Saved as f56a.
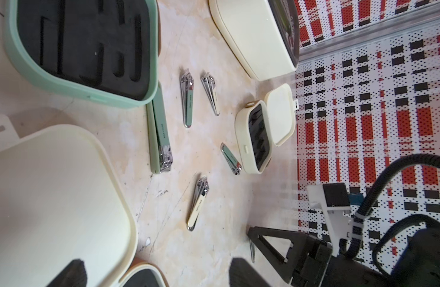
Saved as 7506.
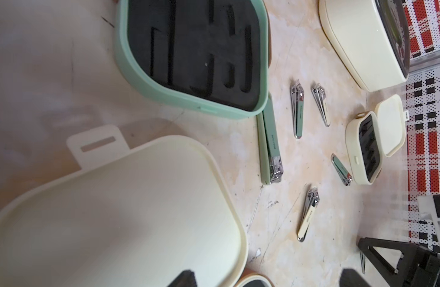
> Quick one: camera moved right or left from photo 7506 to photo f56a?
Right.
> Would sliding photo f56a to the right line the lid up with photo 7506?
Yes.
